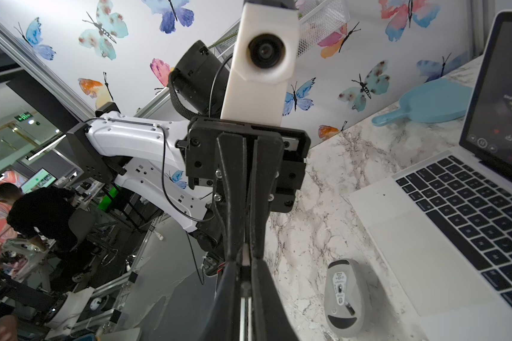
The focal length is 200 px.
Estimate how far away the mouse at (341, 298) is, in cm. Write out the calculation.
True size ≈ 6.4 cm
Opposite edges: (324, 298), (369, 298)
Size in the image = 369 - 324 = 45 px
Distance from the camera = focal length × true size / size in the image = 200 × 6.4 / 45 = 28.4 cm
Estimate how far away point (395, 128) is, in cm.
49.8
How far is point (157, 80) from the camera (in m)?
0.619
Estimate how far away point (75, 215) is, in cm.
225.9
